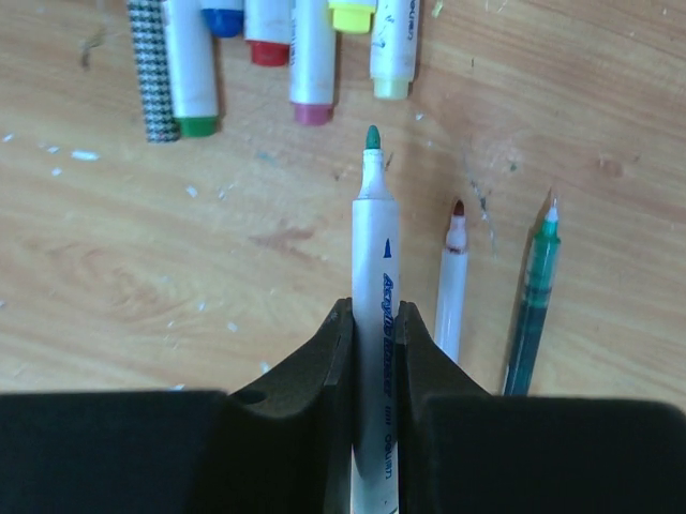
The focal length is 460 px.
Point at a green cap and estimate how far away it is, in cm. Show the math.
Position in the image: (199, 127)
Opposite edges: (180, 126), (215, 126)
Span in the image = 215 − 180 = 35 px
True span ≈ 1.0 cm
Distance = focal length × true span ÷ span in the image = 460 × 1.0 ÷ 35 = 13.1 cm
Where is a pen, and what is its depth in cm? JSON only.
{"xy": [543, 251], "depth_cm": 15.4}
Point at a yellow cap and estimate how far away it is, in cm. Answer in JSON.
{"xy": [360, 26], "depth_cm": 13.1}
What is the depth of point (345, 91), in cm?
14.5
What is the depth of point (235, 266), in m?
0.17
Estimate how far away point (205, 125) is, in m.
0.14
